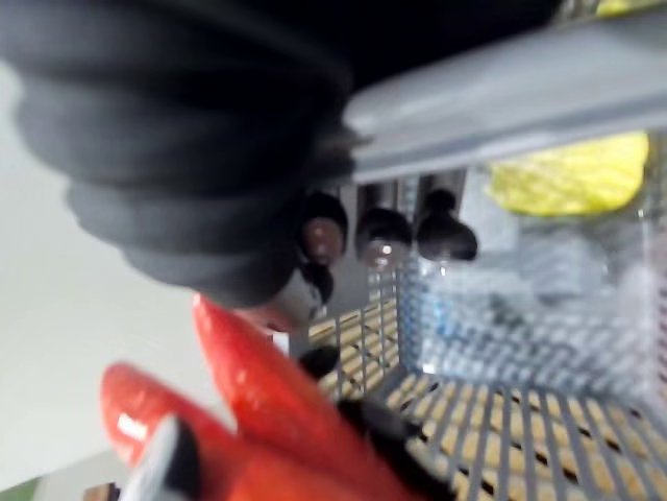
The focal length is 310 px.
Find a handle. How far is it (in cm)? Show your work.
Position in the image: (501, 94)
Opposite edges: (501, 44), (521, 151)
Size in pixels = √((521 - 501)² + (151 - 44)²) = 109 px
True size ≈ 1.7 cm
Distance from the camera = focal length × true size / size in pixels = 310 × 1.7 / 109 = 4.8 cm
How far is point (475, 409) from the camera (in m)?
0.27
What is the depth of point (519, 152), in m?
0.06
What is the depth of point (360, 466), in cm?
11.0
